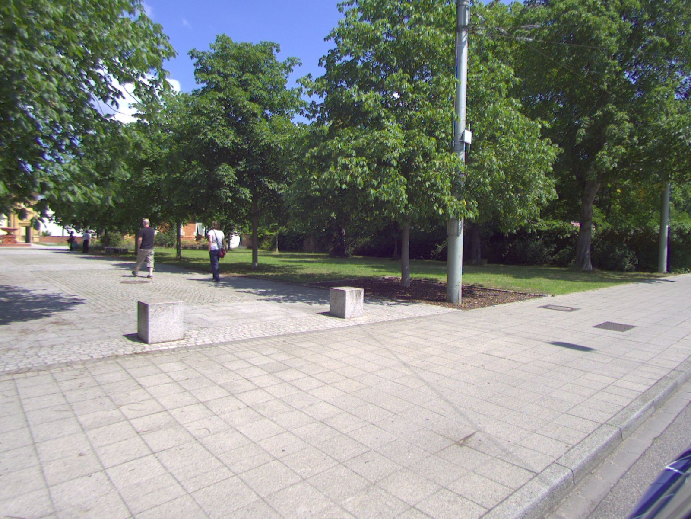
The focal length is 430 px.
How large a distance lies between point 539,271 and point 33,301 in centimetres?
1890

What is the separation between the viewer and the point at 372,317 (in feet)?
25.9

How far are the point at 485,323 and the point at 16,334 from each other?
7137mm

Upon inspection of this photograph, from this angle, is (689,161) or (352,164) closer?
(352,164)

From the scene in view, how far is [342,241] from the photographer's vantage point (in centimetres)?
3180

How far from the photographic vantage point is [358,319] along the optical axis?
7.73m

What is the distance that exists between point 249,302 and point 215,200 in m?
7.86

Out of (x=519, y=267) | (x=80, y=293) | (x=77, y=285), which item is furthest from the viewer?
(x=519, y=267)

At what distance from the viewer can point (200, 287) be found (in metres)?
11.3

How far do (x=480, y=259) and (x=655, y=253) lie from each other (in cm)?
879

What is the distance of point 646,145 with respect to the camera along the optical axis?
15.7 meters

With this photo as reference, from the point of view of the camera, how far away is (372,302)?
9836 millimetres

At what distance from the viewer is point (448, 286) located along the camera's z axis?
1050 cm

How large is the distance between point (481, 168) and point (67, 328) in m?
9.11

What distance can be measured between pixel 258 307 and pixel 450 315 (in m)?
3.80

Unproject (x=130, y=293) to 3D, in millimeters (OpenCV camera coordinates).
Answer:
(-4904, 757, 9663)

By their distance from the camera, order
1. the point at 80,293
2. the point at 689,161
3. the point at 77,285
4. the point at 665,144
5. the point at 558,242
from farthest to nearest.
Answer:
the point at 558,242 → the point at 689,161 → the point at 665,144 → the point at 77,285 → the point at 80,293

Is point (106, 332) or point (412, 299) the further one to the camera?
point (412, 299)

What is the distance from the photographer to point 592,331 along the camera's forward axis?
720cm

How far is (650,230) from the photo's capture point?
23055 millimetres

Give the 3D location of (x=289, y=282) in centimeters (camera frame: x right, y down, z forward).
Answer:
(-179, 71, 1361)

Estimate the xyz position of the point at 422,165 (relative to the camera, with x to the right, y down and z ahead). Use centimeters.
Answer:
(173, -205, 973)

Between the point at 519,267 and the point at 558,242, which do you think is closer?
the point at 519,267
